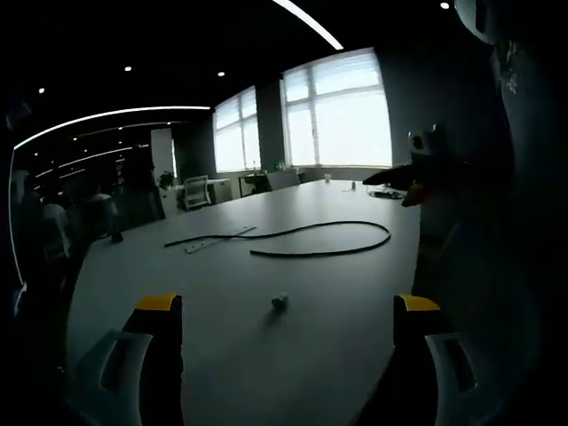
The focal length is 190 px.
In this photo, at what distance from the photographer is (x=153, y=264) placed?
17.65 inches

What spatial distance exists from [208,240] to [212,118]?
5.110m

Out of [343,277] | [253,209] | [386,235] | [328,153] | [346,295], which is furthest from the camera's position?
[328,153]

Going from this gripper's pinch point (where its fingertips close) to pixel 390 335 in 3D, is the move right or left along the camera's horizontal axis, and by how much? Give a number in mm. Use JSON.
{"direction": "right", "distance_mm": 153}

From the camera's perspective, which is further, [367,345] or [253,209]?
[253,209]

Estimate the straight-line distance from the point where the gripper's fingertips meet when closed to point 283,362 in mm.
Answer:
158

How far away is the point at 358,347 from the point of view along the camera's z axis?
20.3 centimetres

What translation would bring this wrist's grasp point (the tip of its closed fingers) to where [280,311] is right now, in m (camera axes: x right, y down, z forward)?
(-0.016, 0.108, 0.182)

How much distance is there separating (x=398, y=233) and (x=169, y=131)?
733.1 cm

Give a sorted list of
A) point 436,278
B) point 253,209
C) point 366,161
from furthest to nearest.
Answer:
point 366,161, point 253,209, point 436,278

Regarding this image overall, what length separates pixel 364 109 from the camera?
212.5 cm

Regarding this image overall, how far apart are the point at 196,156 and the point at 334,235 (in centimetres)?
610.7

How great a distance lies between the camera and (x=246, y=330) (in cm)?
25.3

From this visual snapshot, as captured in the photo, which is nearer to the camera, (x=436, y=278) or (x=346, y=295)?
(x=436, y=278)

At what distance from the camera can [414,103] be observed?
1.566 metres

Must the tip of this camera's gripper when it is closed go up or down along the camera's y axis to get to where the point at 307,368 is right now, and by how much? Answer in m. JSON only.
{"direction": "down", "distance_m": 0.139}

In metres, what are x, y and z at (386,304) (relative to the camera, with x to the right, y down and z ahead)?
(0.177, 0.160, 0.274)

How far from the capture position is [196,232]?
2.383ft

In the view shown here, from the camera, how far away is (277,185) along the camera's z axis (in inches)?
70.37

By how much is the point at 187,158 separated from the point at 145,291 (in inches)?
265.66

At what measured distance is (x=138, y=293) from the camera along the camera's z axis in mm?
313

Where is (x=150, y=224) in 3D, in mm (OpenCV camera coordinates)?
(-793, 56, 880)

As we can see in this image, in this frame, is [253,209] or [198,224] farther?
[253,209]

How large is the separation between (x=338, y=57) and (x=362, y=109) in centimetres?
99.3

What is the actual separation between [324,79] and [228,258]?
9.814ft

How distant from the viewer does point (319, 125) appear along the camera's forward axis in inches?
105.34

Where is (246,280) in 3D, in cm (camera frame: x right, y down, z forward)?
(-9.1, 14.4, 39.6)
